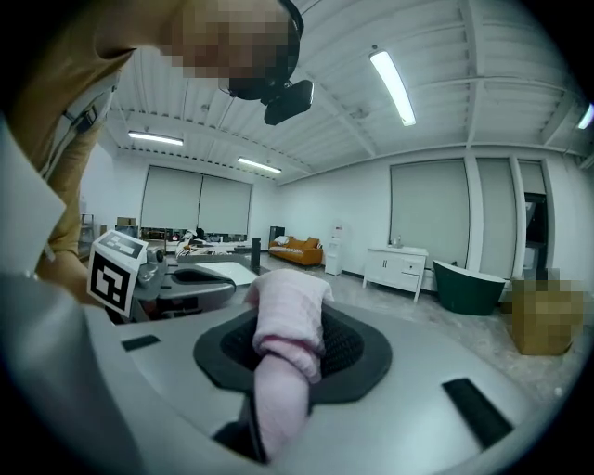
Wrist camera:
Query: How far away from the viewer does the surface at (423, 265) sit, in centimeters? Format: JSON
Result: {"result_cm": 166.7}
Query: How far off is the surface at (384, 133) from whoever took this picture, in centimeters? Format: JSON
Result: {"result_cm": 195.8}
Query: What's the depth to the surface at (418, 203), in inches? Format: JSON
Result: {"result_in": 85.5}
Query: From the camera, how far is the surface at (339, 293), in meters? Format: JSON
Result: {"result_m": 2.123}
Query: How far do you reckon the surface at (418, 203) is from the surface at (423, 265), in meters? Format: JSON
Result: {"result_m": 1.244}
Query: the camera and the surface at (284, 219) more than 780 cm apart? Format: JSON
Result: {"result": false}
